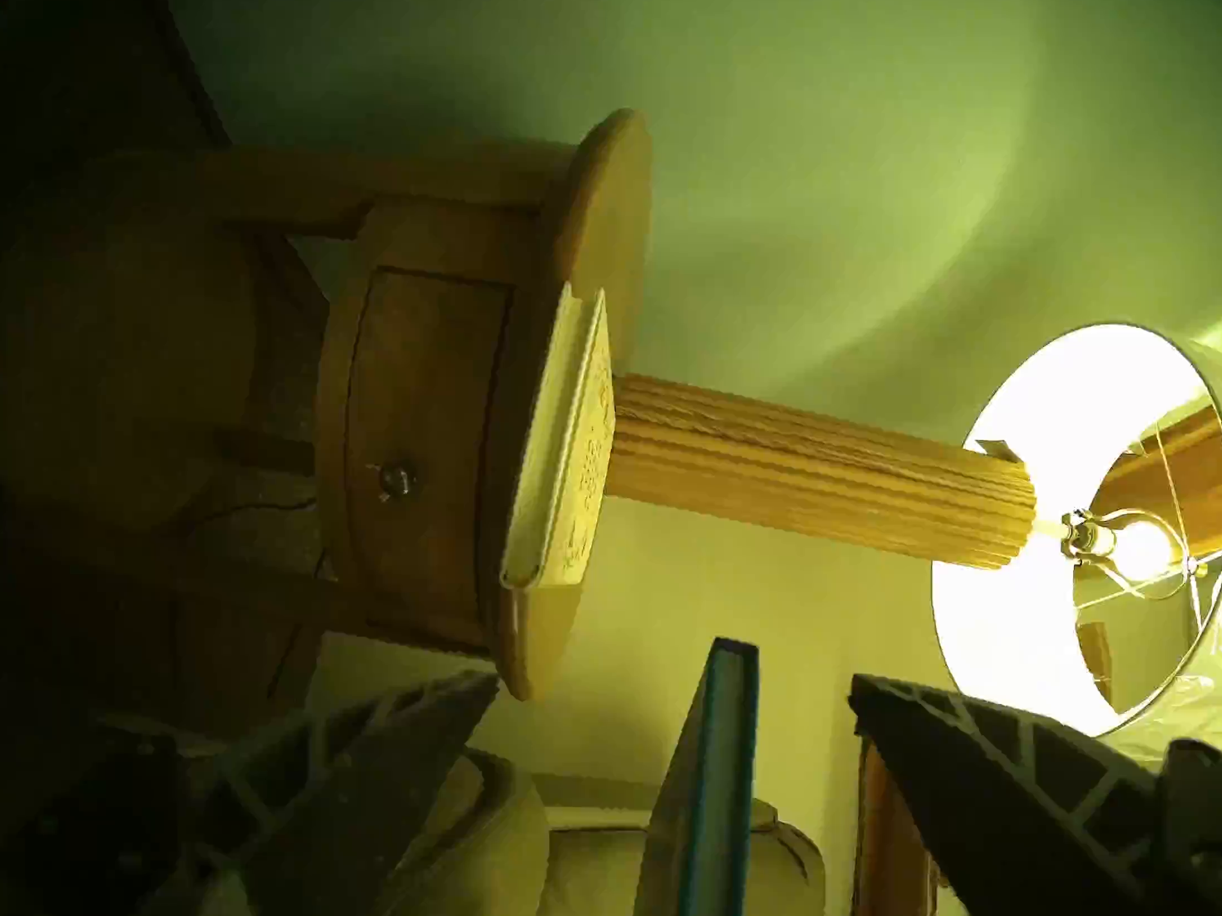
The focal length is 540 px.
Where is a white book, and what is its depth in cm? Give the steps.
Pixel: (571, 428)
Edge pixels: (540, 587), (599, 292)
Span in pixels = √((599 − 540)² + (587 − 292)²) = 301 px
Real span ≈ 12.9 cm
Distance from the camera = focal length × real span / span in pixels = 540 × 12.9 / 301 = 23.1 cm
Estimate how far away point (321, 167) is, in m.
0.277
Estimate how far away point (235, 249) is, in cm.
59.0
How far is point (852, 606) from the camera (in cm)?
138.3
